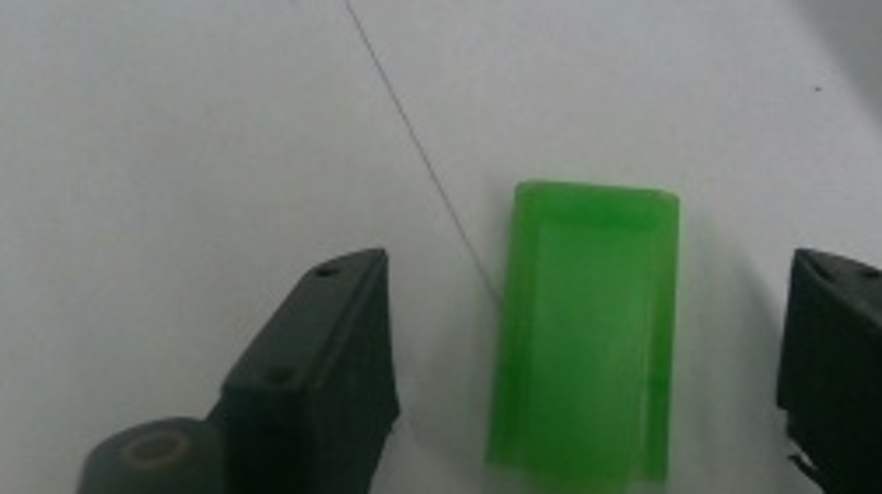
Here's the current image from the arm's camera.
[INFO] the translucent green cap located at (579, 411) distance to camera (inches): 3.8
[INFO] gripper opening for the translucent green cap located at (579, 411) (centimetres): 2.2
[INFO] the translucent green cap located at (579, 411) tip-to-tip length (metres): 0.040
